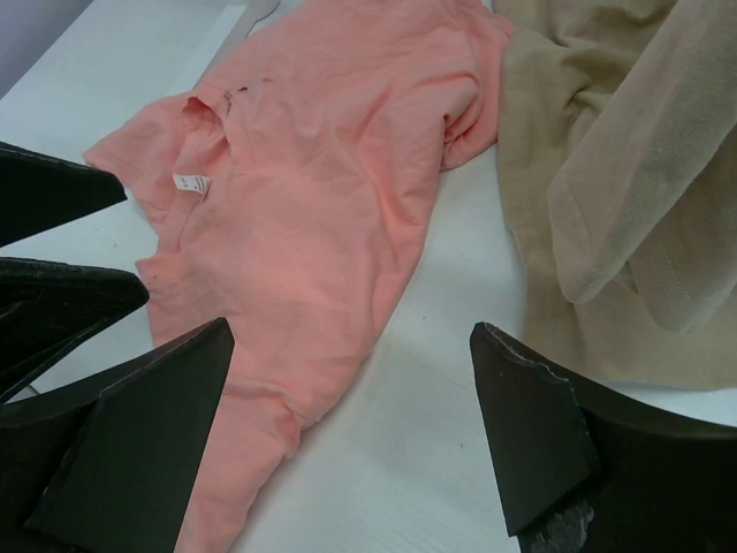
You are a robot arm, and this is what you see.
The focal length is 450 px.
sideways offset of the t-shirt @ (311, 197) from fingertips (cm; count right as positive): -4.1
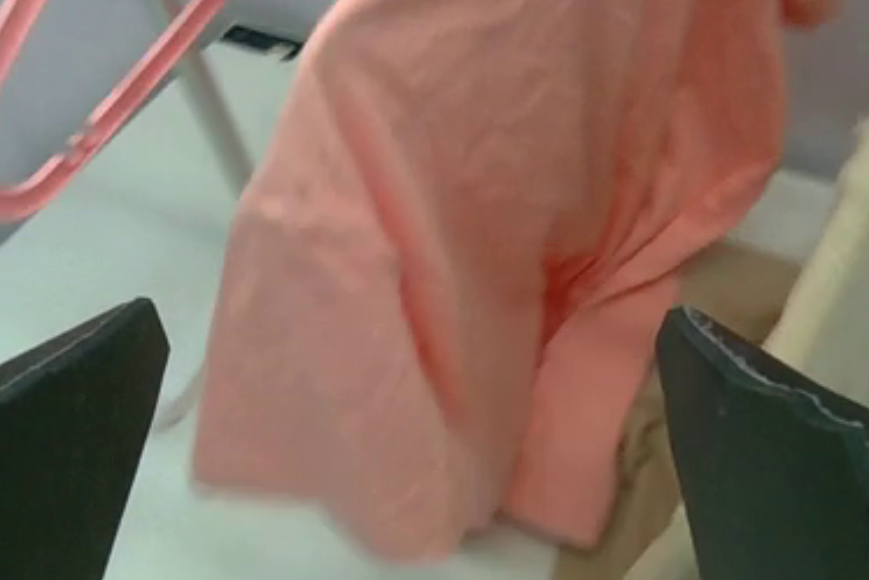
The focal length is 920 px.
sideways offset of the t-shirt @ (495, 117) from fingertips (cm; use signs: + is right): 2.7
